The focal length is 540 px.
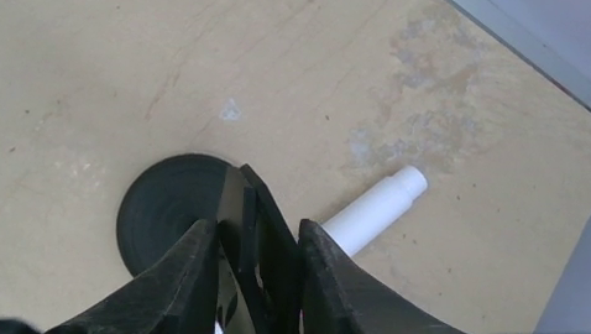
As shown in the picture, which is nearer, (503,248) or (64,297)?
(64,297)

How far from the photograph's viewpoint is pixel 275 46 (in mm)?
418

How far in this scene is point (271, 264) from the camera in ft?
0.44

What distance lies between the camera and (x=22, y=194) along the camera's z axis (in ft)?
1.19

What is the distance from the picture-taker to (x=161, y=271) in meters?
0.10

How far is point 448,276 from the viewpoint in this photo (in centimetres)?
46.8

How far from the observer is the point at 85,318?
80mm

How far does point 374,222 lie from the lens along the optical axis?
0.41 m

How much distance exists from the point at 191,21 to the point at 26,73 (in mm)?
123

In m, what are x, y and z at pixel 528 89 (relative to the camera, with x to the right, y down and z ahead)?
(0.207, -0.069, 0.489)

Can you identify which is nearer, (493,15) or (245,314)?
(245,314)

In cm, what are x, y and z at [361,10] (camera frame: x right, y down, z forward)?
(5.3, -12.7, 43.9)

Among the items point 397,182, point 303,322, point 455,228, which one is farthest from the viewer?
point 455,228

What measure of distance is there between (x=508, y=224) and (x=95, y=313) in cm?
45.9

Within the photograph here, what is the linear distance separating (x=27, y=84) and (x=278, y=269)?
30.8 cm

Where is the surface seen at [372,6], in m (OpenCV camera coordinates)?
(0.062, -0.131, 0.442)

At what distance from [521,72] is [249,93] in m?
0.25

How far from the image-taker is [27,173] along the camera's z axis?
0.36m

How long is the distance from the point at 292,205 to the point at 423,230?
0.12 metres

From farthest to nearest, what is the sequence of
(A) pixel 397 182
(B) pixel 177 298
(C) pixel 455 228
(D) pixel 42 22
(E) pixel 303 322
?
(C) pixel 455 228 > (A) pixel 397 182 > (D) pixel 42 22 > (E) pixel 303 322 > (B) pixel 177 298

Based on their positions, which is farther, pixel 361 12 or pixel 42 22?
pixel 361 12

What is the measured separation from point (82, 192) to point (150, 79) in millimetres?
95

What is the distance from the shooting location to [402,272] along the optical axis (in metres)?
0.46
